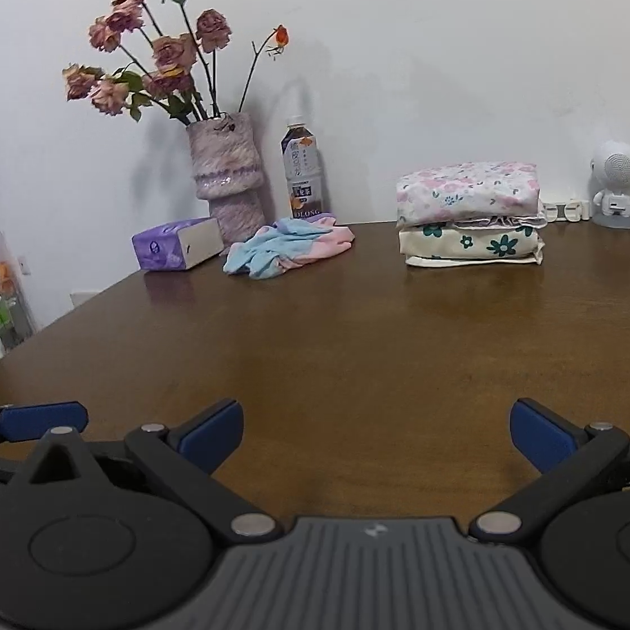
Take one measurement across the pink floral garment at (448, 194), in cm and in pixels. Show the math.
Real size ~ 16.3 cm
Opposite edges: (396, 195), (539, 193)
Apparent size = sqrt((539 - 396)**2 + (195 - 193)**2) = 143 px
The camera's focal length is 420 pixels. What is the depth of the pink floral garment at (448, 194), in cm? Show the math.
Depth = focal length * real size / apparent size = 420 * 16.3 / 143 = 47.9 cm
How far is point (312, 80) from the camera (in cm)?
70.8
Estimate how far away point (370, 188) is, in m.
0.762
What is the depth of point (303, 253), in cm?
58.2
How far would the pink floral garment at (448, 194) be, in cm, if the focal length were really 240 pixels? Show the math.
Depth = focal length * real size / apparent size = 240 * 16.3 / 143 = 27.4 cm
